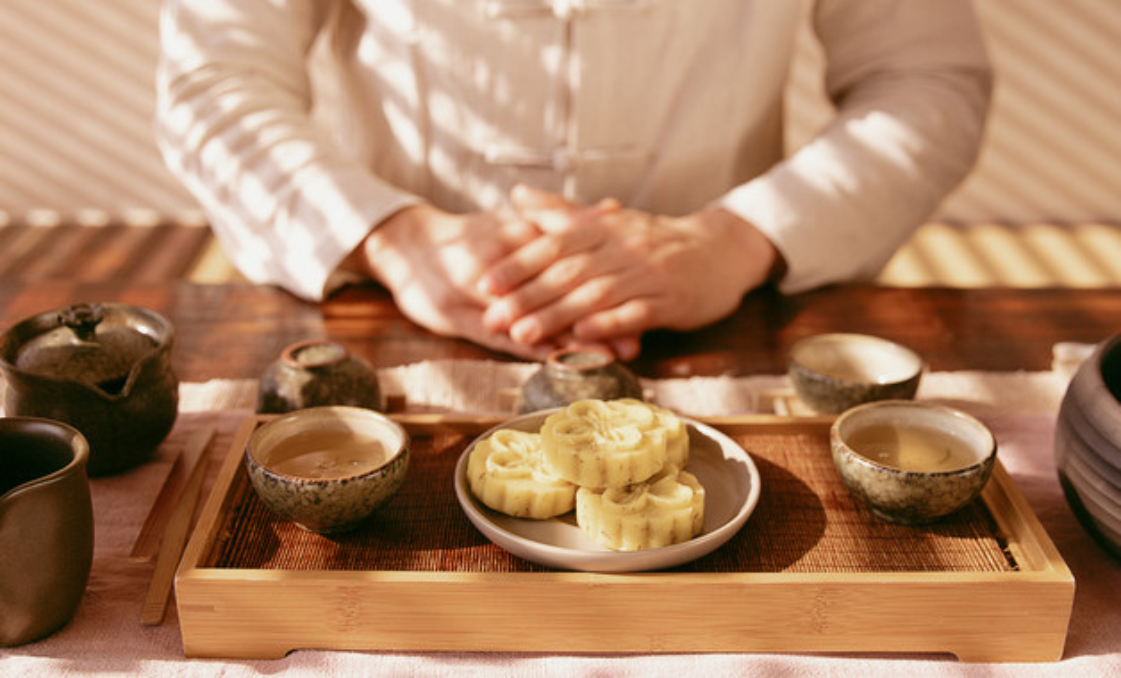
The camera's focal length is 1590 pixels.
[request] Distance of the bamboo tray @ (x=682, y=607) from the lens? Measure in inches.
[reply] About 26.3 inches.
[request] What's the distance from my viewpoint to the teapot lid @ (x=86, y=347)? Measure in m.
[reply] It's roughly 0.770 metres from the lens.
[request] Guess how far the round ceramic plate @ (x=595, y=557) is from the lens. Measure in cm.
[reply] Close to 66.6 centimetres.
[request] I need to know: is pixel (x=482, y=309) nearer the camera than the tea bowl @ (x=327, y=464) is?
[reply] no
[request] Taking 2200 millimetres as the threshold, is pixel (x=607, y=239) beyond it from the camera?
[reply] no
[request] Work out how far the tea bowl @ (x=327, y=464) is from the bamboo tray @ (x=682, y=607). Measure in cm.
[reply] Just about 17.7 centimetres.
